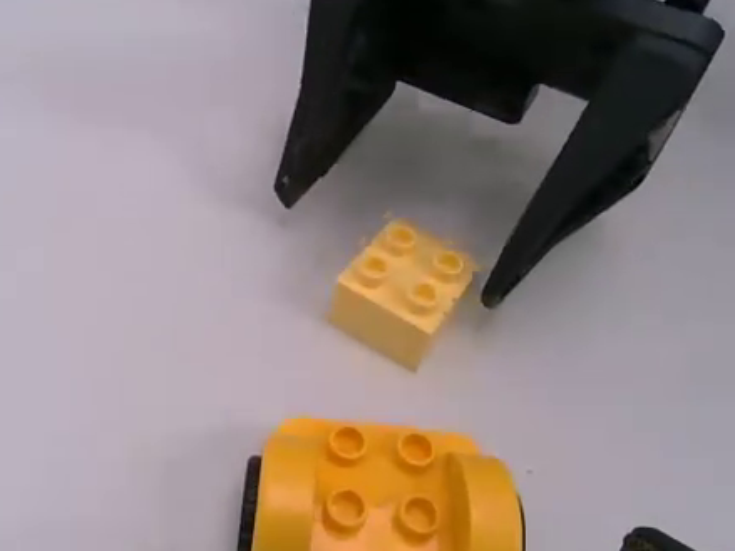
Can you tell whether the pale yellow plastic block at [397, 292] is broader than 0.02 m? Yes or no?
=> Yes
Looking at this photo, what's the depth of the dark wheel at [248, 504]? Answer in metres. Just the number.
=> 0.141
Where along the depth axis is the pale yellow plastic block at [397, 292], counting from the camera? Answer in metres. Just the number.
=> 0.188
